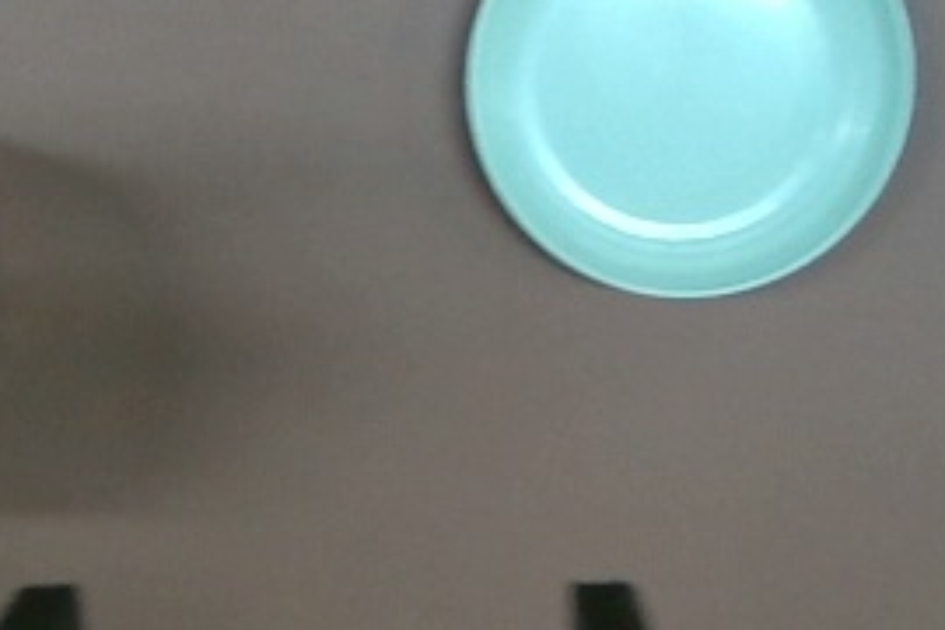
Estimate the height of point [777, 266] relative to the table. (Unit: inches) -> About 0.8 inches.
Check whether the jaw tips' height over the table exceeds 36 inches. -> No.
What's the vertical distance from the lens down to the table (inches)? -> About 25.0 inches.
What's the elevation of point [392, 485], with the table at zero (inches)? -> About 0.0 inches.
